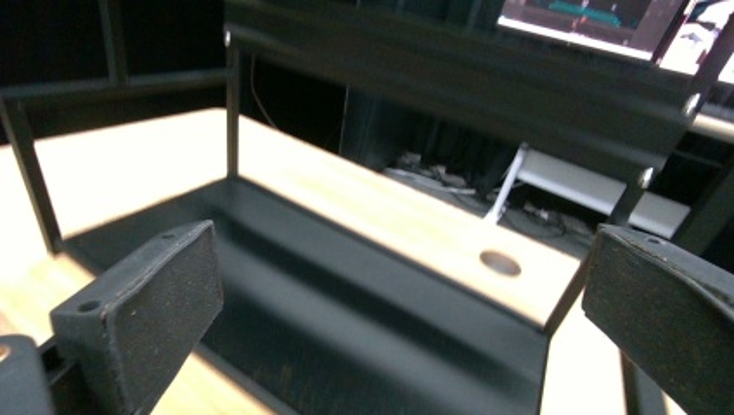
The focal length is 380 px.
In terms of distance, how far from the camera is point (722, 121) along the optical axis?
1.086 meters

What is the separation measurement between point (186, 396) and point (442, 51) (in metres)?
0.272

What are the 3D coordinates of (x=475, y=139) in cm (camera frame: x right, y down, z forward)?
(56.4, -35.3, 195.1)

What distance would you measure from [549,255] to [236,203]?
33.0 centimetres

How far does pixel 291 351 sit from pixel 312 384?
2.7cm

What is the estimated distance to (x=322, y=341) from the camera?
26.0 cm

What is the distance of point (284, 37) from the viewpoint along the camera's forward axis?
1.008 feet

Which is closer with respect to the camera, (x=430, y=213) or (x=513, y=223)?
(x=430, y=213)

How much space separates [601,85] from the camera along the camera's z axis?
213 millimetres

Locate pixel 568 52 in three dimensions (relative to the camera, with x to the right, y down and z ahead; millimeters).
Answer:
(824, -630, 1522)

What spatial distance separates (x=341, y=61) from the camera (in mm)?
288

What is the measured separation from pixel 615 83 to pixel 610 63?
1556mm

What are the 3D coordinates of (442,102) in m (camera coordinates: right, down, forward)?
(0.053, -0.073, 0.263)

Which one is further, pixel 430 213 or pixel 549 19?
pixel 549 19

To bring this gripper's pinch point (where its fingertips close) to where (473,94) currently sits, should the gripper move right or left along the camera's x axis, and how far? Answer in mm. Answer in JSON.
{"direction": "right", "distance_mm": 62}

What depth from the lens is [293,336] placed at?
25.9cm

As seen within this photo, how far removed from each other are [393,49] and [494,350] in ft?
0.759

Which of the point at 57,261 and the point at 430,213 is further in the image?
the point at 430,213

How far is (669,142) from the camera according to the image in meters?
0.207

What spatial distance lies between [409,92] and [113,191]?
1.035ft

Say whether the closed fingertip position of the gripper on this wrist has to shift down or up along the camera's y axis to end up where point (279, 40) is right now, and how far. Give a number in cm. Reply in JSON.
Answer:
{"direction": "up", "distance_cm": 14.5}

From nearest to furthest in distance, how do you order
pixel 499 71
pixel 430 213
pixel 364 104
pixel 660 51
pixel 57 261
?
pixel 499 71
pixel 57 261
pixel 430 213
pixel 660 51
pixel 364 104

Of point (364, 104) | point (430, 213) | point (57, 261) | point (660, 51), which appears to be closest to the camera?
point (57, 261)

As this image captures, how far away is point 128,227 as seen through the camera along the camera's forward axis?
1.040 feet

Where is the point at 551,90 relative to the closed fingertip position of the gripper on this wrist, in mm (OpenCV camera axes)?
(103, -77, 114)

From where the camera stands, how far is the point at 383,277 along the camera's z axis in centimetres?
32.4

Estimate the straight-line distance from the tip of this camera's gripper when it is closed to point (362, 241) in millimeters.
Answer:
250
